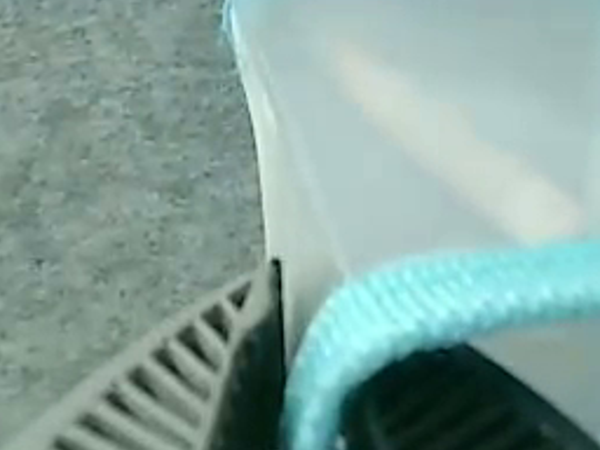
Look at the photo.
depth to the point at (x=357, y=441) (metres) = 0.109
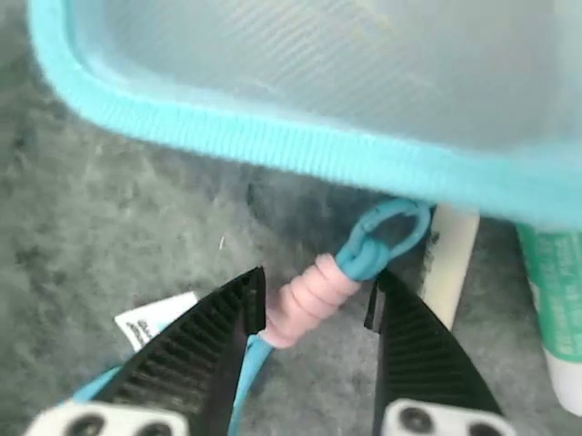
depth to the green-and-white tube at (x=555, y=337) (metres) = 0.122
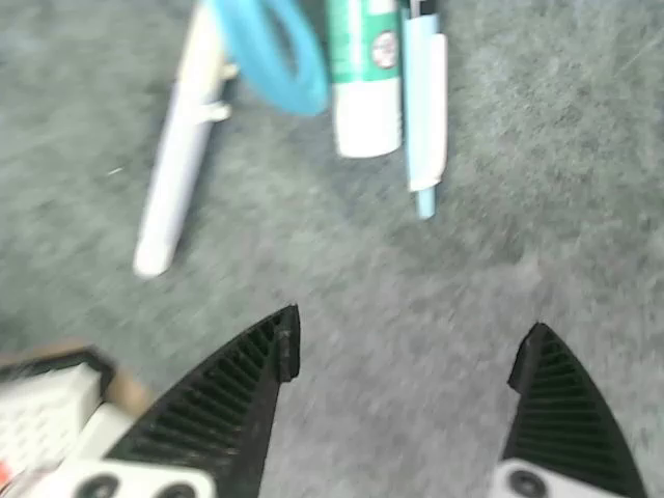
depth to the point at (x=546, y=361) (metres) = 0.106
